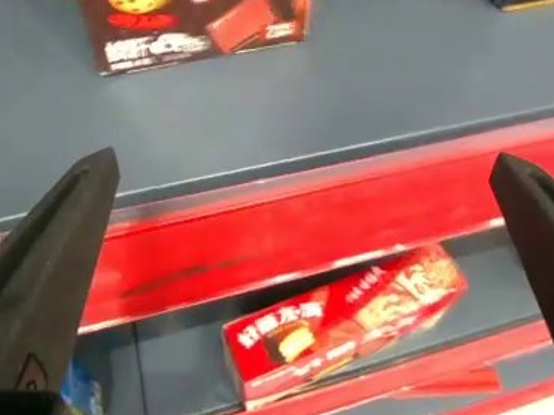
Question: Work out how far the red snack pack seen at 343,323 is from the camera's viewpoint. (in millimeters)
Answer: The red snack pack seen at 343,323 appears at a camera distance of 460 mm.

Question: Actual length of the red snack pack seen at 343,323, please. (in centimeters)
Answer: The longest visible dimension of the red snack pack seen at 343,323 is 24.0 cm.

